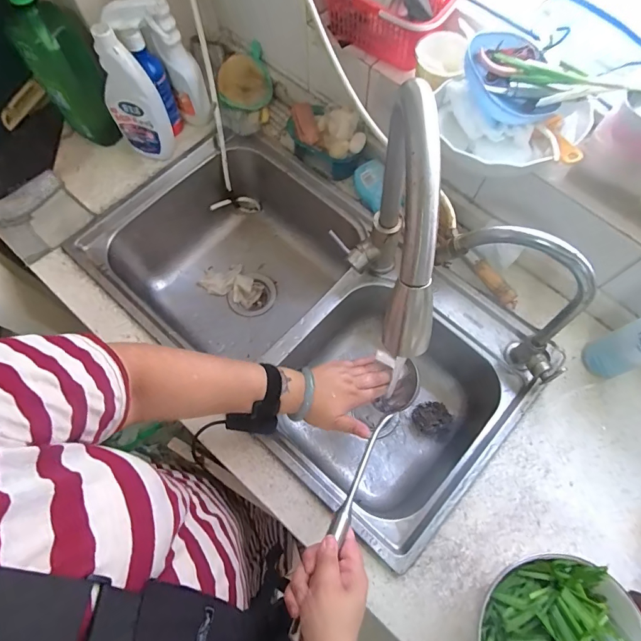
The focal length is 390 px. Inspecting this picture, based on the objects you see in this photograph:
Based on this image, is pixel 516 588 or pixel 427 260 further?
pixel 516 588

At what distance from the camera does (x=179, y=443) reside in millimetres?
663

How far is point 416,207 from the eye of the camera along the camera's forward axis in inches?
12.59

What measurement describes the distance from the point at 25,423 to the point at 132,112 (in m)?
0.638

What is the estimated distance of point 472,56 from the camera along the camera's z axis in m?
0.553

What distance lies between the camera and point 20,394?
26.9 centimetres

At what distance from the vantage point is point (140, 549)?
0.289 m

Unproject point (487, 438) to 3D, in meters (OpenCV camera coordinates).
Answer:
(0.257, 0.183, 0.582)

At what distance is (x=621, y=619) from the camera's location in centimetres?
44.3

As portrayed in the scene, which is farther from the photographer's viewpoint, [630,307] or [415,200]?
[630,307]

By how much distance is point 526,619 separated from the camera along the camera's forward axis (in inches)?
17.13

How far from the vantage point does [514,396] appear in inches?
24.43

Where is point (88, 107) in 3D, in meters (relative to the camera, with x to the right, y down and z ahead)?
(-0.452, -0.412, 0.815)

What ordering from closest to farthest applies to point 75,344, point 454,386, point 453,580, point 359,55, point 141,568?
point 141,568 < point 75,344 < point 453,580 < point 359,55 < point 454,386

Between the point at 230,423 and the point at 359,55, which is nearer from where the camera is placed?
the point at 230,423

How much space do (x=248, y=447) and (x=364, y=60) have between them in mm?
650

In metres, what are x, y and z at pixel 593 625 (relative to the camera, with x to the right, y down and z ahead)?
(0.317, 0.355, 0.418)

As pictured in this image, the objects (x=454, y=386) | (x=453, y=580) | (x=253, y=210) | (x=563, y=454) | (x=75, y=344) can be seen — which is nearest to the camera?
(x=75, y=344)

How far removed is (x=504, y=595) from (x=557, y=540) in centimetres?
14.2

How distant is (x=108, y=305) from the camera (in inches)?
27.05

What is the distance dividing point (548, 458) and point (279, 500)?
0.409 meters

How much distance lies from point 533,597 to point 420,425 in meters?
0.331

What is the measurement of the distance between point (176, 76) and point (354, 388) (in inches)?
26.06
